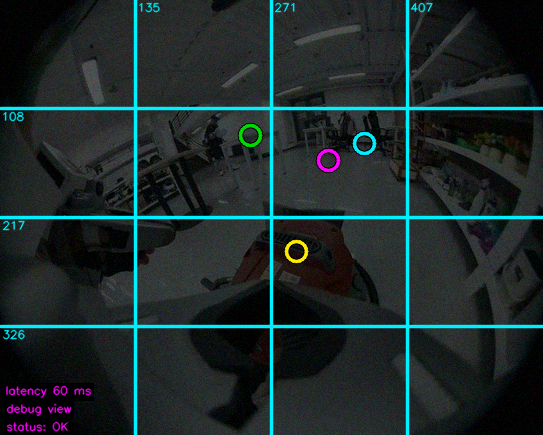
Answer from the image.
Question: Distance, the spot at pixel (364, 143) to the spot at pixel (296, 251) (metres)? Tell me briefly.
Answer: I'd say 6.52 m.

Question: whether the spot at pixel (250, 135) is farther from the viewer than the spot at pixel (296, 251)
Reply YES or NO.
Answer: YES

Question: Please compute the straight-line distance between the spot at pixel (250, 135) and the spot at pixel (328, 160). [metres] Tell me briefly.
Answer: Around 1.98 m, point to point.

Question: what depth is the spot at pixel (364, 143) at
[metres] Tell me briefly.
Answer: 4.32 m, roughly.

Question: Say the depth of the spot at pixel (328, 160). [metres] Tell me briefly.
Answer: It's roughly 2.65 m from the lens.

